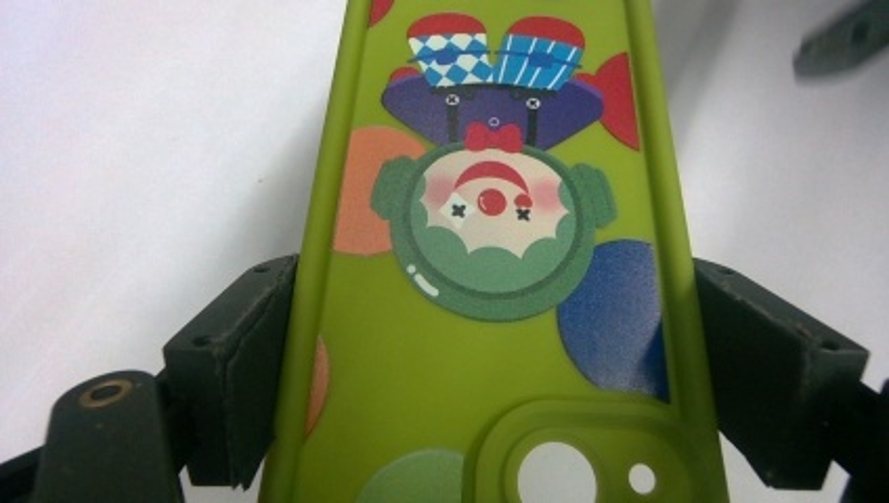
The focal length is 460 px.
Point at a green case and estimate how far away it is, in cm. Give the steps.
Position in the image: (495, 380)
Opposite edges: (302, 251), (688, 251)
Size in pixels = 688 - 302 = 386 px
True size ≈ 6.7 cm
Depth = focal length · true size / size in pixels = 460 · 6.7 / 386 = 8.0 cm
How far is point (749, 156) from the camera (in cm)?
18.8
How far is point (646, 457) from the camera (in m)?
0.069
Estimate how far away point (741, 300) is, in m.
0.068
